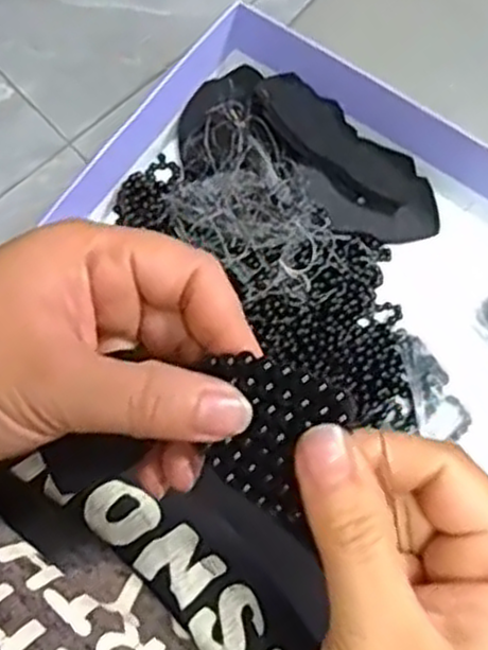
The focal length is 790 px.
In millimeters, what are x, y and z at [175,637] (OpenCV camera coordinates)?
(-22, 98, 249)

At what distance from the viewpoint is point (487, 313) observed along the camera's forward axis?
1.580 ft

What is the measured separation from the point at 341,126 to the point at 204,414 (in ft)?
1.030

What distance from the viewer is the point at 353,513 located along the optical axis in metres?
0.206

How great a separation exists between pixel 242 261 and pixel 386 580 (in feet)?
0.854

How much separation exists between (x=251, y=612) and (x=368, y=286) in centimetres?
23.1

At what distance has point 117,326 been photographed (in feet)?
0.788

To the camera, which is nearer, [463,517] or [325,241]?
[463,517]

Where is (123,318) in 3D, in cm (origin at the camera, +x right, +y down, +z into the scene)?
(-3.7, -0.2, 23.9)

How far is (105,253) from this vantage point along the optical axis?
227 millimetres

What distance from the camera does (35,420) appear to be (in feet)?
0.691

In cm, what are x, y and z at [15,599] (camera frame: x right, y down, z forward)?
(-6.3, 7.6, 21.5)

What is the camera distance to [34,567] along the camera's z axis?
0.231m

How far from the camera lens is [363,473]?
0.209 m

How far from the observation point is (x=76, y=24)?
1074 millimetres

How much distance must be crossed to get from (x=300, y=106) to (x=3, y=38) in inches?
29.02

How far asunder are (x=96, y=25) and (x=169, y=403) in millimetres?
979

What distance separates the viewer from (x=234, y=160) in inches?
17.46

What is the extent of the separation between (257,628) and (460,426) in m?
0.210

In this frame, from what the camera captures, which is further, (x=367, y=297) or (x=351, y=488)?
(x=367, y=297)
